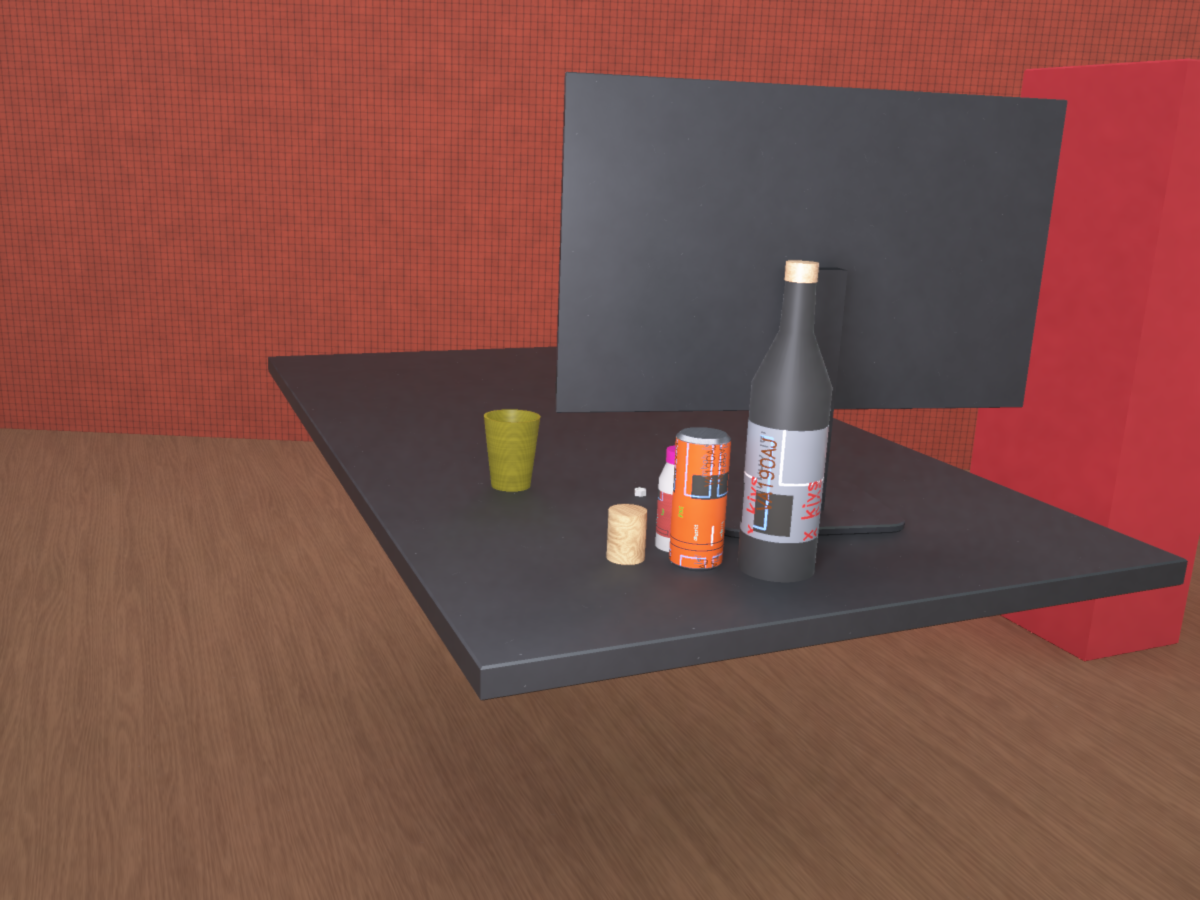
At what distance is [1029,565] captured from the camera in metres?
1.120

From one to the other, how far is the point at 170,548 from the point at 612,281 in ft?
7.418

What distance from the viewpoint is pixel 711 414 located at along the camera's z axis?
1712mm

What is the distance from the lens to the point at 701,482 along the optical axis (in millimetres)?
1039

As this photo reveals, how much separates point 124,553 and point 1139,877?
2.502 metres

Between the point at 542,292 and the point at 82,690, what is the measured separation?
2198mm

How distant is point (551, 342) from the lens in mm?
4004

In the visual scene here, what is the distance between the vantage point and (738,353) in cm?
119.1

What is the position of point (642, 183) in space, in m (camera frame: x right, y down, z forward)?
(0.044, -0.273, 1.120)

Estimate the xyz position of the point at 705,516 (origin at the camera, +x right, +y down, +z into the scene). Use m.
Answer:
(0.101, 0.064, 1.049)

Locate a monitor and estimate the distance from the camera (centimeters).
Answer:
(799, 185), 115.5 centimeters

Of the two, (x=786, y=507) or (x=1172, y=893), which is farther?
(x=1172, y=893)

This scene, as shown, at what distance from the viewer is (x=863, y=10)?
3686 millimetres

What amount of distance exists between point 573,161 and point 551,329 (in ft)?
9.515

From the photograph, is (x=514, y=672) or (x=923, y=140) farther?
(x=923, y=140)

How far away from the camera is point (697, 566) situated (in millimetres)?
1062

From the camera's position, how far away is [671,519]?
3.525 ft

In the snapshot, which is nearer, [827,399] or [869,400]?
[827,399]

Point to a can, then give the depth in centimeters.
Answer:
(699, 498), 104.4 centimeters
